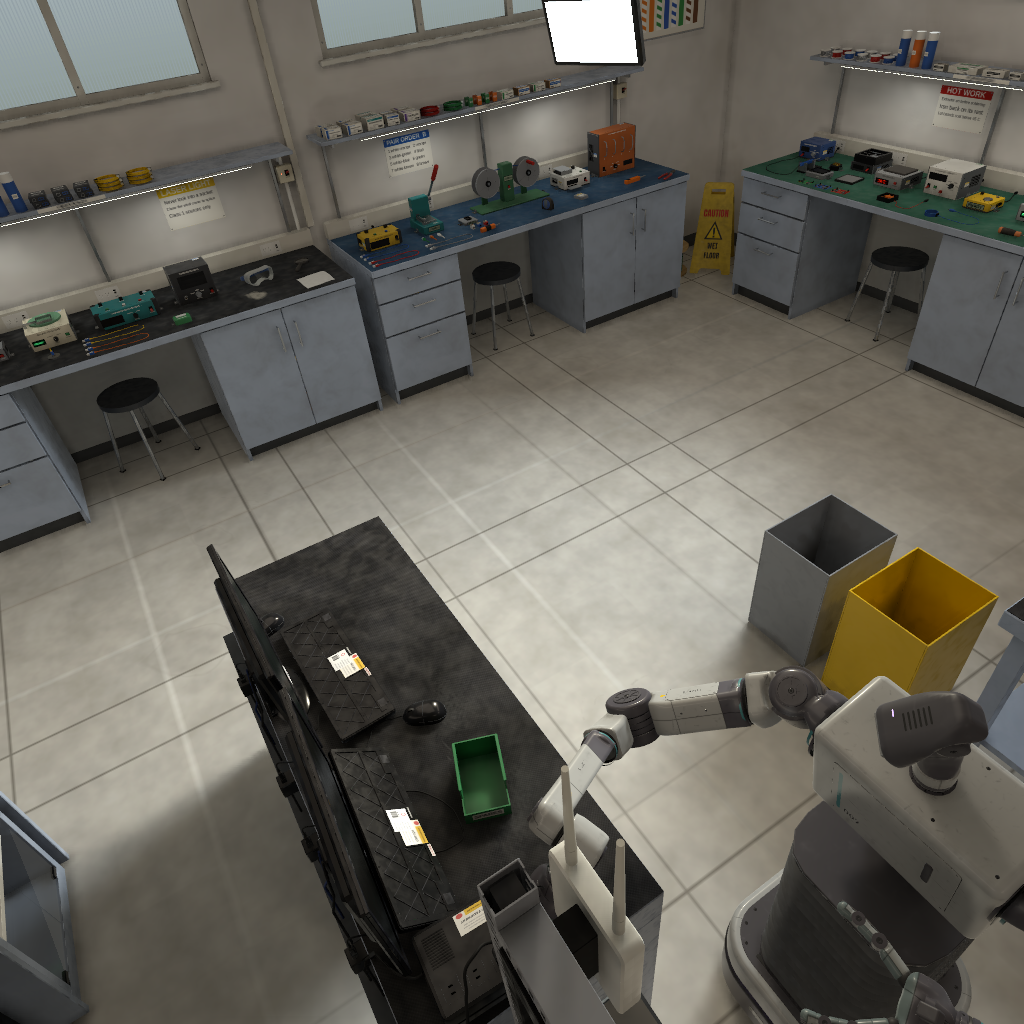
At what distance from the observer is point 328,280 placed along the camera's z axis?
3.885 m

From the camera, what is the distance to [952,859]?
1.113m

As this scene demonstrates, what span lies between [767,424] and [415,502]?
6.470 feet

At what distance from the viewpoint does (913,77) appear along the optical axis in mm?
4241

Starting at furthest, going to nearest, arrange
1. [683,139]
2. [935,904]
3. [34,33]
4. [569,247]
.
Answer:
[683,139] → [569,247] → [34,33] → [935,904]

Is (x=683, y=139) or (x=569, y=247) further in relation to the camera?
(x=683, y=139)

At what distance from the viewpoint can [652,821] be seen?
7.870 feet

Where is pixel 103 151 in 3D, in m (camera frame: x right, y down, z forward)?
(-2.021, -1.784, 3.607)

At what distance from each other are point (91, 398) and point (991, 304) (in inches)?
192.10

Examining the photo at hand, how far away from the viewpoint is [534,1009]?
0.704 m

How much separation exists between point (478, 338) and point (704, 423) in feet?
5.909

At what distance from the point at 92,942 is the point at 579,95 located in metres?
5.093

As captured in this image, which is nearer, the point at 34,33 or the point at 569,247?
the point at 34,33

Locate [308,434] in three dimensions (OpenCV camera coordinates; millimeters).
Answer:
(-1210, -461, 4336)

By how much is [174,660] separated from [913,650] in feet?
9.260

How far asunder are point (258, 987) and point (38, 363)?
2877 mm

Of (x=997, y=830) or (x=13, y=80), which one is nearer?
(x=997, y=830)

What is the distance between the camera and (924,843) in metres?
1.159

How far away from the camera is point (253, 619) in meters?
1.867

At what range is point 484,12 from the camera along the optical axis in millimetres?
4247

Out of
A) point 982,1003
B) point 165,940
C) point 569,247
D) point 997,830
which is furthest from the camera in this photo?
point 569,247

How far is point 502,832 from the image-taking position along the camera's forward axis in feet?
5.245

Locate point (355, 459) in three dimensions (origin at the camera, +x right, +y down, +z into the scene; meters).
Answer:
(-0.882, -0.296, 4.108)
